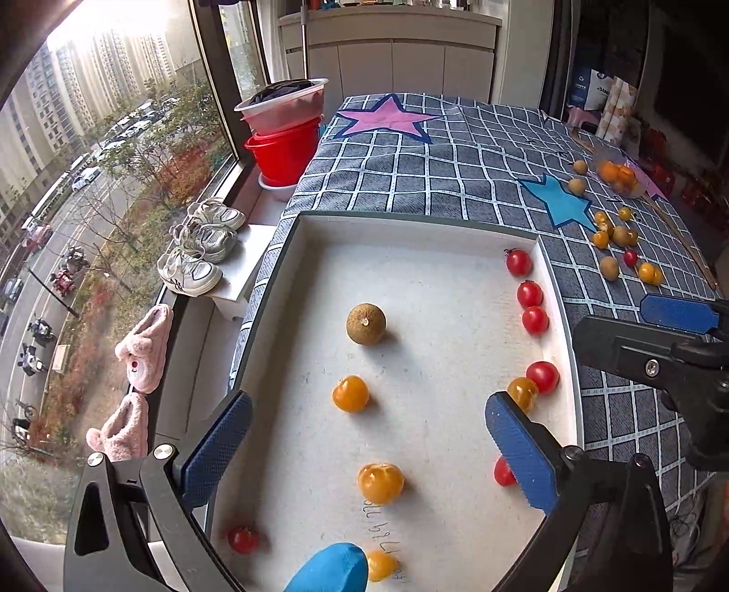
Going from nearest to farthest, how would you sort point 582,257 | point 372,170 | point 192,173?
point 582,257, point 372,170, point 192,173

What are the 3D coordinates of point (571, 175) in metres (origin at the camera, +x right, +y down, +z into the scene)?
(0.324, -0.217, 0.322)

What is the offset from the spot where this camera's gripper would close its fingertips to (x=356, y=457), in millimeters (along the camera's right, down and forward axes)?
(-7, 53, 22)

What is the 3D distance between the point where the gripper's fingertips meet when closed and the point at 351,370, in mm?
54

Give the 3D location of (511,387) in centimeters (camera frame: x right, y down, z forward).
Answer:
(9.1, 4.8, 15.6)

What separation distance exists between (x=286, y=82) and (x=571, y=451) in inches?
50.24

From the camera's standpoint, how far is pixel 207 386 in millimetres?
740

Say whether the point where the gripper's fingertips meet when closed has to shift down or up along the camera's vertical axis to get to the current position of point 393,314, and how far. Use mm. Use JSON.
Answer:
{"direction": "up", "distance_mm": 32}

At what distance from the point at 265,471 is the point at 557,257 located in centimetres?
30.9

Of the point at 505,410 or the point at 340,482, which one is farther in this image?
the point at 340,482

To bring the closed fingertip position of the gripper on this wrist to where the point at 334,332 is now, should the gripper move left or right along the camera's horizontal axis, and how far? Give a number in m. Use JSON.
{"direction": "left", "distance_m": 0.023}

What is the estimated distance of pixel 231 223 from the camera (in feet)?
2.486

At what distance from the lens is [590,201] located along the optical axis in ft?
0.943

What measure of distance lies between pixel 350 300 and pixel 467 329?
0.090 metres

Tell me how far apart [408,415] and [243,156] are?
4.574 ft

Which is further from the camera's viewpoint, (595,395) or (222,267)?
(222,267)

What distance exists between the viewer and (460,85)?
3.770 feet

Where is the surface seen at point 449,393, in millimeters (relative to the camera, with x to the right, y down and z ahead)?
(53, 53, 171)

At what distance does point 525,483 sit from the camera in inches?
2.64

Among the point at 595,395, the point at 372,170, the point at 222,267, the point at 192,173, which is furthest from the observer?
the point at 192,173

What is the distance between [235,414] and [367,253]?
0.177m

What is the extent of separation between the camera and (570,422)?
132 mm

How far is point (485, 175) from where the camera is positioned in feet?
1.004

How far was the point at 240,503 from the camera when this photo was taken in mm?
133

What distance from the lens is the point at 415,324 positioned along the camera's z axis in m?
0.200

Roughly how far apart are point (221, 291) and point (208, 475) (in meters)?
0.723
